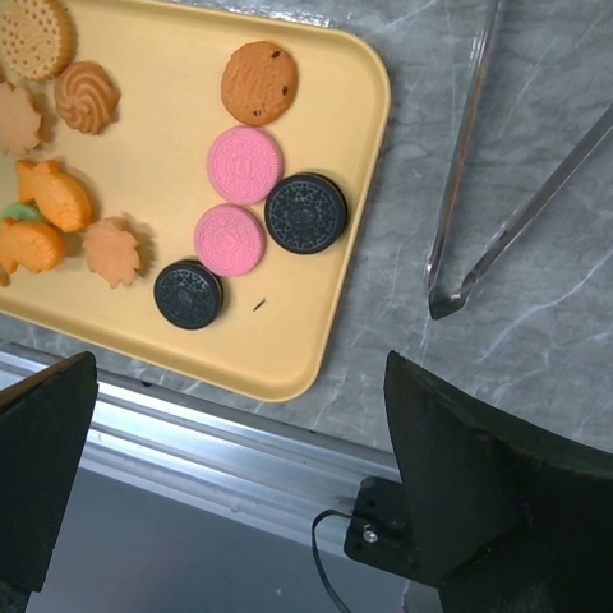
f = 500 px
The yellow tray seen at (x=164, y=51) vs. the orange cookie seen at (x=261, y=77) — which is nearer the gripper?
Given the yellow tray and the orange cookie seen at (x=261, y=77), the closer one to the gripper is the orange cookie.
